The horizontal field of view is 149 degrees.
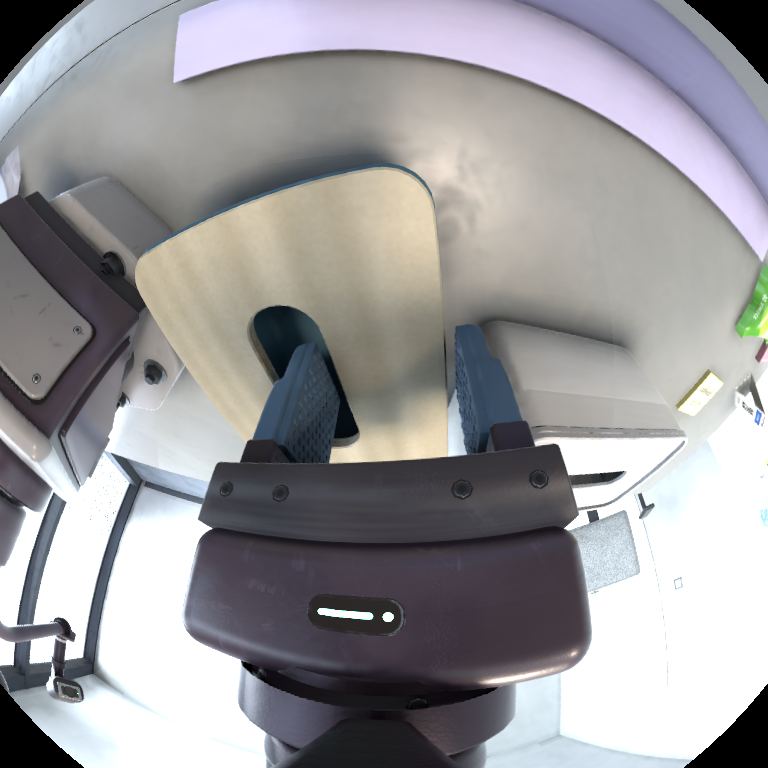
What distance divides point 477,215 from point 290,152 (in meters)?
0.121

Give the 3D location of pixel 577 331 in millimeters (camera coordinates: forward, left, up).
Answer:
(210, -165, 45)

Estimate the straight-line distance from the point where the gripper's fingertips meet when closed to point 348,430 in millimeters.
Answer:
110

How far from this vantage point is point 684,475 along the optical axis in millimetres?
1219

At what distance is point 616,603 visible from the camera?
1.440 m

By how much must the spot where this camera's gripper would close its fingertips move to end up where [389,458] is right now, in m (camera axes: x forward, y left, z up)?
(0.049, 0.000, -0.054)

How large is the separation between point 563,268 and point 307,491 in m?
0.213

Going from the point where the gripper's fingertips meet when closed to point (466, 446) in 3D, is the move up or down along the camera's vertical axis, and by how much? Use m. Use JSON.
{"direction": "down", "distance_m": 0.032}

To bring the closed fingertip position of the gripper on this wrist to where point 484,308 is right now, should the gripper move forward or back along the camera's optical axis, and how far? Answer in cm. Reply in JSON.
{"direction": "forward", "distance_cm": 7.3}

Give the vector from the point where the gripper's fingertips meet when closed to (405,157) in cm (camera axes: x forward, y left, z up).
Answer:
(0.2, -0.9, 12.2)

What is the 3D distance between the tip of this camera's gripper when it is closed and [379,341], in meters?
0.019

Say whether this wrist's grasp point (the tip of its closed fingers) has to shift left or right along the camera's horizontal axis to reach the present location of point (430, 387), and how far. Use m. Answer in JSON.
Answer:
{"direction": "right", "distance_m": 0.018}

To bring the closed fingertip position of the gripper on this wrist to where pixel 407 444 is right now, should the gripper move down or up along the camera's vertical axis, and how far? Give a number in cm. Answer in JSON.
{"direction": "down", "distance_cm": 4.3}

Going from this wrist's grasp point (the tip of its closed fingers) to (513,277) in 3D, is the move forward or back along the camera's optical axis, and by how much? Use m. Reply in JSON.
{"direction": "forward", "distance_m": 0.052}

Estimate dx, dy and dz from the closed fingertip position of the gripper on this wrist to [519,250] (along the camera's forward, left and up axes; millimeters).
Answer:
(38, -88, 82)

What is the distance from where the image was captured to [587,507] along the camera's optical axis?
0.218 m

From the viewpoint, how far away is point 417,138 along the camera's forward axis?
0.124 meters

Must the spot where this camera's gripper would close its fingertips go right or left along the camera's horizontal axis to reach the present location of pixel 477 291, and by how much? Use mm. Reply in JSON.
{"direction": "right", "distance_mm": 63}

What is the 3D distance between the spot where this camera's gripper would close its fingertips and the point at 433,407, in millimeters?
31

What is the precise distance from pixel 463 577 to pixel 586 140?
0.225 m
